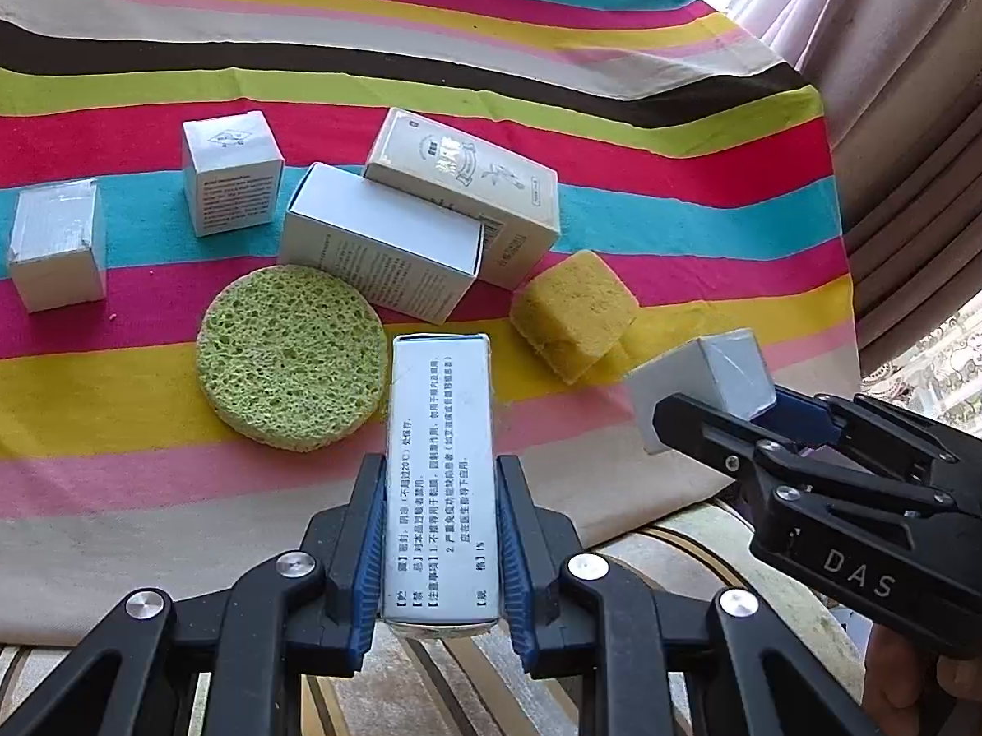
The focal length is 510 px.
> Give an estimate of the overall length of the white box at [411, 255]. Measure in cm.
Approximately 8.1 centimetres.
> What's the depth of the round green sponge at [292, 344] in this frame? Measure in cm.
Approximately 19.4 centimetres.
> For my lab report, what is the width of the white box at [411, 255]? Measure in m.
Approximately 0.048 metres.
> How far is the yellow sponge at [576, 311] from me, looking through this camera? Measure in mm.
Approximately 232 millimetres.
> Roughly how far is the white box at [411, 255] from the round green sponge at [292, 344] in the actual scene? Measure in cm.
Approximately 5.9 centimetres.
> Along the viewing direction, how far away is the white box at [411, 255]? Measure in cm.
Approximately 20.3 centimetres.
